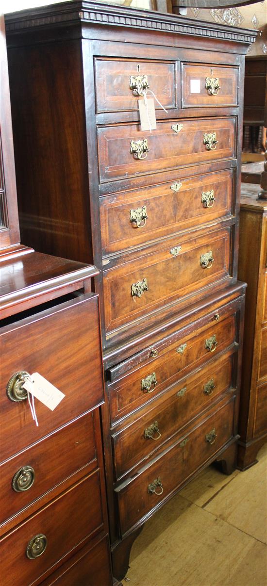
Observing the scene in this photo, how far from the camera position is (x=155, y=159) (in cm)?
156

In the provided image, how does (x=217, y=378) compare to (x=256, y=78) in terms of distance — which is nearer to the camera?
(x=217, y=378)

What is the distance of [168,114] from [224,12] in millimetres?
1756

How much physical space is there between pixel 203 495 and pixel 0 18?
1.94 metres

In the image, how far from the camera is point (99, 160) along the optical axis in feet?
4.50

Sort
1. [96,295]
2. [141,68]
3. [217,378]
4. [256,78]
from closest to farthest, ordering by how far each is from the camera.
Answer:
[96,295] < [141,68] < [217,378] < [256,78]

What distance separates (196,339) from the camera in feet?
6.37

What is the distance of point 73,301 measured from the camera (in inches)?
45.4

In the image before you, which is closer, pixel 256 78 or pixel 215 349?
pixel 215 349

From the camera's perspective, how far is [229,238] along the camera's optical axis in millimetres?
2025

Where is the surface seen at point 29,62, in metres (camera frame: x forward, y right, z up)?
(1.39, -0.28, 0.61)

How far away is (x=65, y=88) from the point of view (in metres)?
1.33

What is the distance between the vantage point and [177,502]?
221 centimetres

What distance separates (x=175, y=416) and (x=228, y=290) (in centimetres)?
53

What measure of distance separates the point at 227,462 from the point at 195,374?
0.61 metres

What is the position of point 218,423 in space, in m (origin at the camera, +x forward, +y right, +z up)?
(2.20, 0.36, -0.55)

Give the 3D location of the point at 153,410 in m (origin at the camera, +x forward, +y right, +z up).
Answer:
(1.79, 0.07, -0.40)

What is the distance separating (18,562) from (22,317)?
57 centimetres

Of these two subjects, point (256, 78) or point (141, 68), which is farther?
point (256, 78)

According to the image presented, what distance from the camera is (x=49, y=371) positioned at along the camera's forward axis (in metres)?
1.12

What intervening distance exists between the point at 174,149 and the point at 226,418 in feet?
3.94

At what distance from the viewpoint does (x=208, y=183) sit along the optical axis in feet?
5.97

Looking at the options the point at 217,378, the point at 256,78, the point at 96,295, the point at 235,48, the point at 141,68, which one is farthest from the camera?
the point at 256,78
